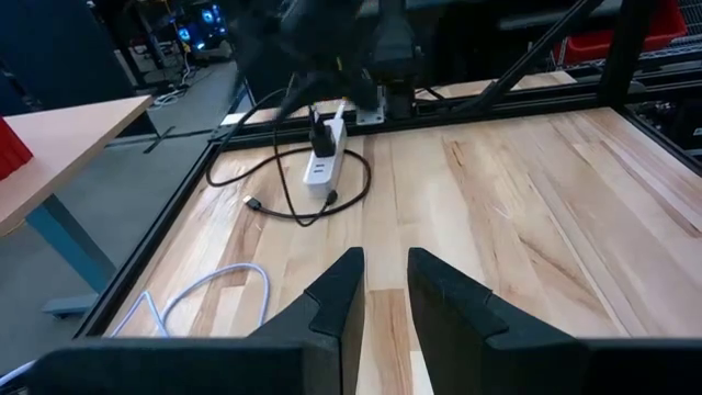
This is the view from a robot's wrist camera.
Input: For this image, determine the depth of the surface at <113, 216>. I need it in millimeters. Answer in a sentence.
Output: The surface at <113, 216> has a depth from the camera of 2093 millimetres.
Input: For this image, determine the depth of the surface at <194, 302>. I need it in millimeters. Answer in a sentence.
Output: The surface at <194, 302> has a depth from the camera of 410 millimetres.
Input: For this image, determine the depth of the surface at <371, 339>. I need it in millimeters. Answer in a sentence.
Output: The surface at <371, 339> has a depth from the camera of 342 millimetres.
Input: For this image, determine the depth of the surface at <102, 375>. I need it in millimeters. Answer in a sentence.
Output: The surface at <102, 375> has a depth from the camera of 36 millimetres.
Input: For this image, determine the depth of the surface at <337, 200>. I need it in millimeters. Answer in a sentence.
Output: The surface at <337, 200> has a depth from the camera of 521 millimetres.
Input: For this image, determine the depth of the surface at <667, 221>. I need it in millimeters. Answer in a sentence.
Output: The surface at <667, 221> has a depth from the camera of 401 millimetres.
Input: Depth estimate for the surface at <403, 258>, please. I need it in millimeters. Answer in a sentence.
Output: From the viewpoint of this photo, the surface at <403, 258> is 417 millimetres away.
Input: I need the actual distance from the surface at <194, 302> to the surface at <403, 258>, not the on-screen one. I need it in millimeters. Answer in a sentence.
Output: Measured point to point, the surface at <194, 302> and the surface at <403, 258> are 248 millimetres apart.
